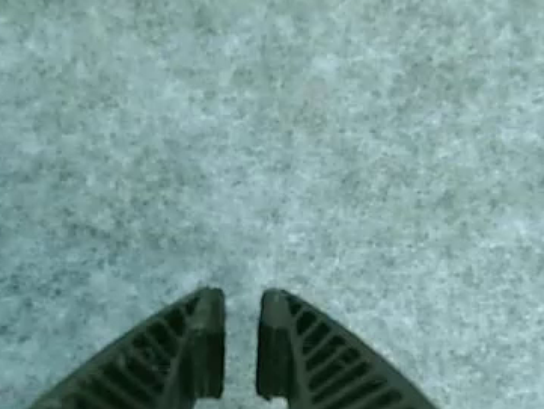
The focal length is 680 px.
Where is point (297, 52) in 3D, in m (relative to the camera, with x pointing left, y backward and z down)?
(-0.005, -0.140, -0.032)

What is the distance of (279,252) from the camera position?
13.6cm

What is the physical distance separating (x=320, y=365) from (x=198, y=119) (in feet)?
0.193

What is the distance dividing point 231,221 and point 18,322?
0.045 meters

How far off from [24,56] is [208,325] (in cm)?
7.0

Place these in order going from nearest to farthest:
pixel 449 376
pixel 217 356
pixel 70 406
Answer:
pixel 70 406
pixel 217 356
pixel 449 376

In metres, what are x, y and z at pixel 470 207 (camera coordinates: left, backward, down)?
(-0.041, -0.139, 0.001)

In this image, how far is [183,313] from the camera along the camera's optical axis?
0.113 m

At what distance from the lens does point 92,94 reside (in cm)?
13.8

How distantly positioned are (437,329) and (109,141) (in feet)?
0.249

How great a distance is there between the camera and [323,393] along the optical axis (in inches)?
3.86

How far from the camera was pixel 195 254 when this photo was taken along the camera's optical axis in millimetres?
135

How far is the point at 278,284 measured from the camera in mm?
136

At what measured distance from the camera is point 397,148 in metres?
0.139

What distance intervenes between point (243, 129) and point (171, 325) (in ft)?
0.149

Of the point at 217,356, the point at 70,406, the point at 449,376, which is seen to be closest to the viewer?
the point at 70,406

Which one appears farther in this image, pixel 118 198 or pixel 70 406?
pixel 118 198

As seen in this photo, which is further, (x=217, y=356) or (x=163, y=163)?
(x=163, y=163)

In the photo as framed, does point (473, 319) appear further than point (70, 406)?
Yes

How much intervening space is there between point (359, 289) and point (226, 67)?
0.053 metres

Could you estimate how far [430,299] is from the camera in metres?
0.137

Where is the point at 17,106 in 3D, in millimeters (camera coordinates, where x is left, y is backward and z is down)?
(51, -137, -20)

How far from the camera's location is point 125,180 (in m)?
0.136
